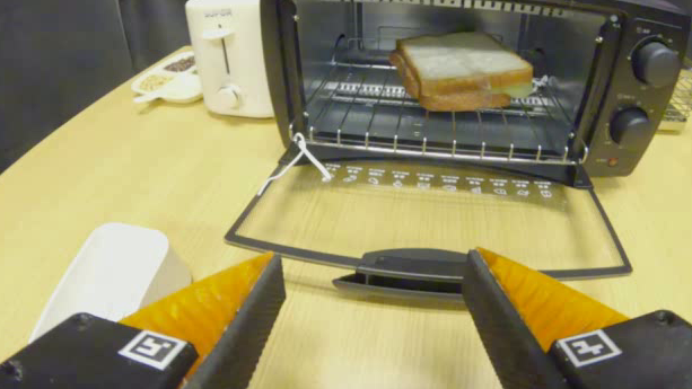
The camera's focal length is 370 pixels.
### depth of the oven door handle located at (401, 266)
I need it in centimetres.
24.6

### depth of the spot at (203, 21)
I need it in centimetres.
37.6

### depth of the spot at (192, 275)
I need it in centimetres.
27.7

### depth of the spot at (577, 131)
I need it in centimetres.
27.6

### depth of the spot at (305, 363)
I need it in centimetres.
21.6

